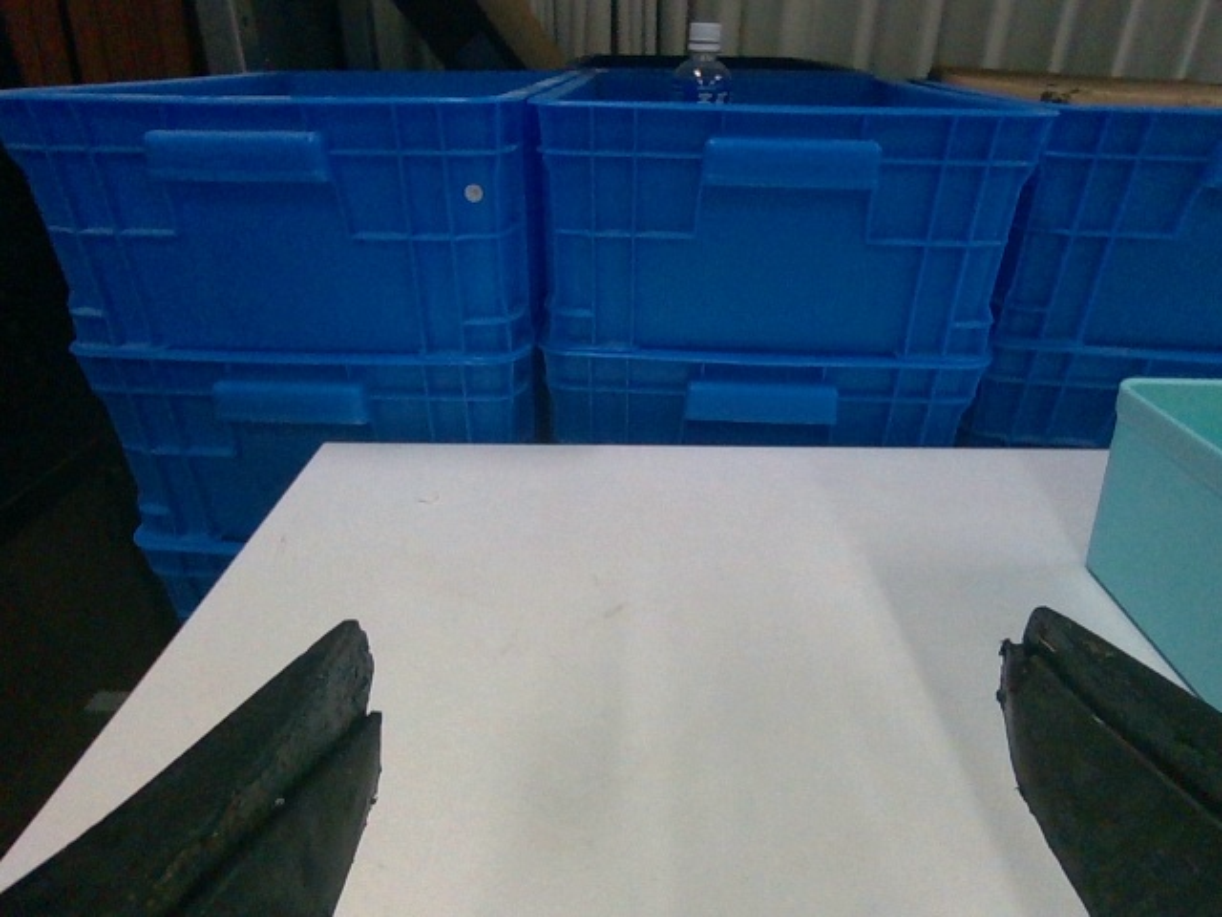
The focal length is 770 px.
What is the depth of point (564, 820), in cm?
28.1
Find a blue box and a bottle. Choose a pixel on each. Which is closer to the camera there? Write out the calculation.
Blue box: pixel (829, 211), depth ≈ 48.4 cm
Bottle: pixel (701, 77), depth ≈ 75.2 cm
Compare the depths: 48.4 < 75.2
Closer: blue box
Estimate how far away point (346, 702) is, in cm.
9.1
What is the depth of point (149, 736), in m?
0.313
